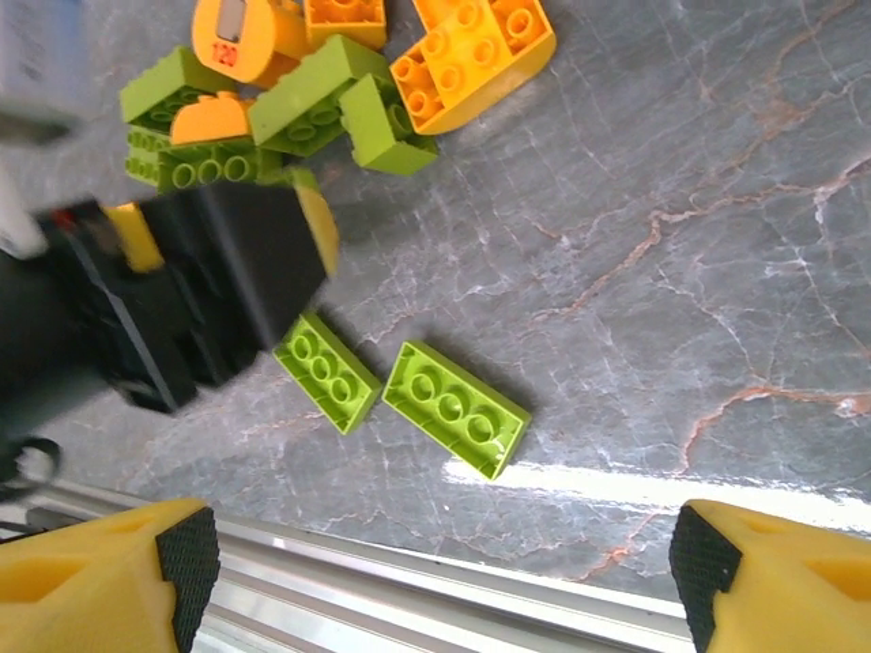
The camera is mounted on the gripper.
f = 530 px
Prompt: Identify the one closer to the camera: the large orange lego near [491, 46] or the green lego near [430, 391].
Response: large orange lego

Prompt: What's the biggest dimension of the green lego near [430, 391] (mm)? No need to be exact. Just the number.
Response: 65

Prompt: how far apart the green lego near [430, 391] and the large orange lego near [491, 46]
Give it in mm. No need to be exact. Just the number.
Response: 140

